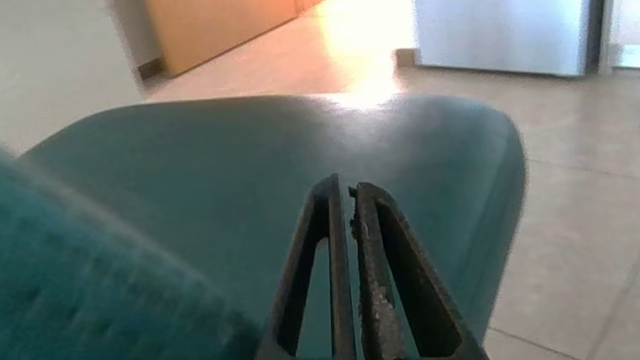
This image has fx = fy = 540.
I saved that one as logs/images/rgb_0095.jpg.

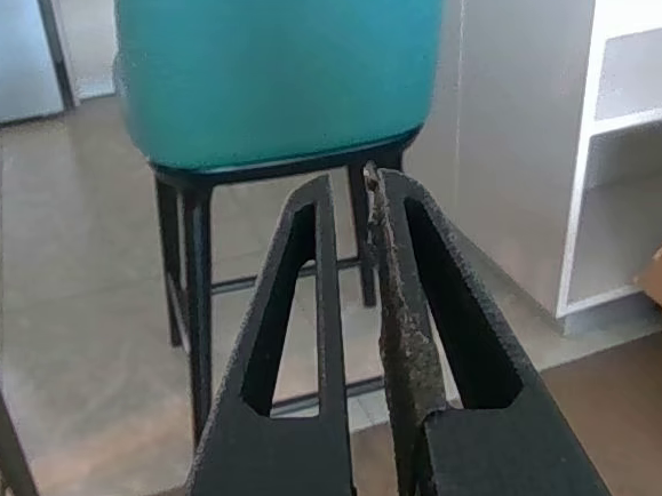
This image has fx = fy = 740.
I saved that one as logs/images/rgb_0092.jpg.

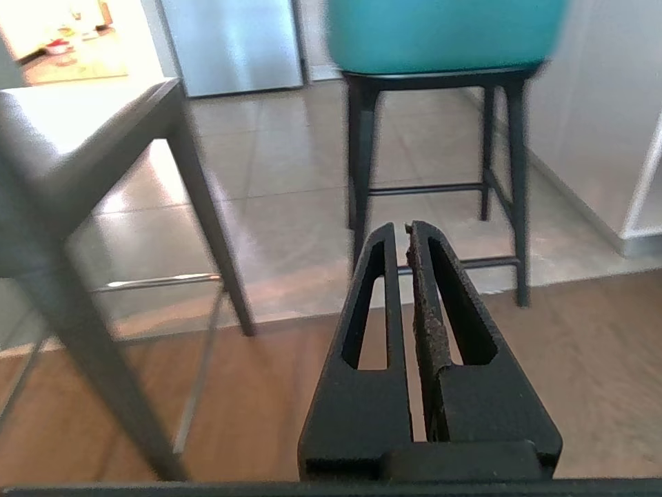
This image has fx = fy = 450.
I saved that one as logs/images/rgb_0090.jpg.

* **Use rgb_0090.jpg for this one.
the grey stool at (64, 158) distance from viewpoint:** 0.46 m
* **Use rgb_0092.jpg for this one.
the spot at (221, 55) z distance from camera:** 0.78 m
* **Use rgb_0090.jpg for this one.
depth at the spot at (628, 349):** 0.88 m
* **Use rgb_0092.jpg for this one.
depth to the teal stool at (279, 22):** 0.77 m
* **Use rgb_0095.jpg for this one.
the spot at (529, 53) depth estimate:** 1.86 m
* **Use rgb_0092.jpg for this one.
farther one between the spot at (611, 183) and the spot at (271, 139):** the spot at (611, 183)
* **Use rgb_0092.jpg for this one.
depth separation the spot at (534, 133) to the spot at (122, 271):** 0.43 m
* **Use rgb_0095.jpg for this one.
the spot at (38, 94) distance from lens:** 1.19 m
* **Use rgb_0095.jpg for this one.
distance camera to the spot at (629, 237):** 1.14 m
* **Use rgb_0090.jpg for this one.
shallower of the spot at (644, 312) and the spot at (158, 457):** the spot at (158, 457)
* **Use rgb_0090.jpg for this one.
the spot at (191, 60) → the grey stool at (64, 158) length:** 2.08 m
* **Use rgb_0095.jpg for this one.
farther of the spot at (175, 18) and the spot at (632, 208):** the spot at (175, 18)
